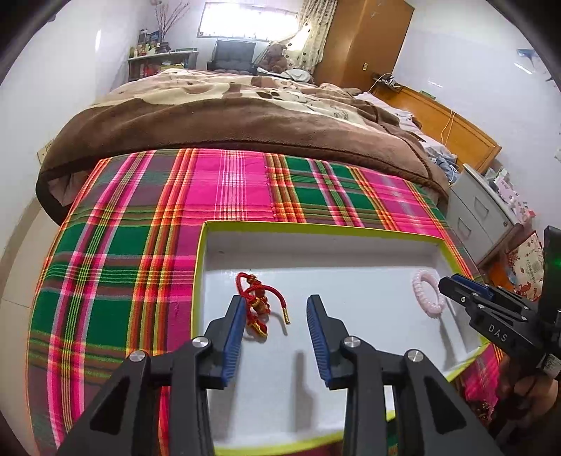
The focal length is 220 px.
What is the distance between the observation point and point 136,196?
0.642 feet

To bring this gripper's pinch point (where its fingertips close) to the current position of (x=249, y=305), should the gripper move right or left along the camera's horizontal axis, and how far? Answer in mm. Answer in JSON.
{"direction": "left", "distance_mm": 19}

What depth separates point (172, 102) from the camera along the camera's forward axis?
50.8 centimetres

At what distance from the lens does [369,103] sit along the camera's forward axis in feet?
3.604

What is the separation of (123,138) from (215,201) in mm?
451

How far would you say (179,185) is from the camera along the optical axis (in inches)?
8.72

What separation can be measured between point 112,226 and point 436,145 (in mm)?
1532

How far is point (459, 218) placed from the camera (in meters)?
0.773

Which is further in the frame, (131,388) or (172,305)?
(172,305)

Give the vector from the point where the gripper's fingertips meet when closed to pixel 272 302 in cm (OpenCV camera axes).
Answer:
(-0.4, 0.8, 2.6)

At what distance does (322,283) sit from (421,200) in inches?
12.62

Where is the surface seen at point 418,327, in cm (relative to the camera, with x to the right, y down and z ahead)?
(13.6, 8.0, 16.5)

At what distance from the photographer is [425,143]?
3.232 ft

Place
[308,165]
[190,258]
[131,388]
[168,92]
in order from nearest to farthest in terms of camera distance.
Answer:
[131,388] < [190,258] < [308,165] < [168,92]

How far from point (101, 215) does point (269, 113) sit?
0.627 metres

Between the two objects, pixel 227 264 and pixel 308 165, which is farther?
pixel 308 165

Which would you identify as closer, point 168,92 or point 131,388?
point 131,388

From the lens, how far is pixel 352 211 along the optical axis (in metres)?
0.259

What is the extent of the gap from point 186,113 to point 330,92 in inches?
40.07

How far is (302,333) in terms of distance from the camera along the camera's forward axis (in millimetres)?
145

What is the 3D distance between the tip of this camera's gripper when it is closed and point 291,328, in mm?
31

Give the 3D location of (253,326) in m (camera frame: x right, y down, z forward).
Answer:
(-0.016, 0.054, 0.136)

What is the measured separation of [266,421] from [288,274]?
0.114m

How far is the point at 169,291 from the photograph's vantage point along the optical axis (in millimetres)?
144

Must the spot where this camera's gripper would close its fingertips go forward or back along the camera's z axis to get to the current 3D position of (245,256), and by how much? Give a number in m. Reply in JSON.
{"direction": "forward", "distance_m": 0.042}

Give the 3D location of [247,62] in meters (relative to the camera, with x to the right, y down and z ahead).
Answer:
(-0.347, -2.058, 1.768)

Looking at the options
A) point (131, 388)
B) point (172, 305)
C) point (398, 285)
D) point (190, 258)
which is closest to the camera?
point (131, 388)
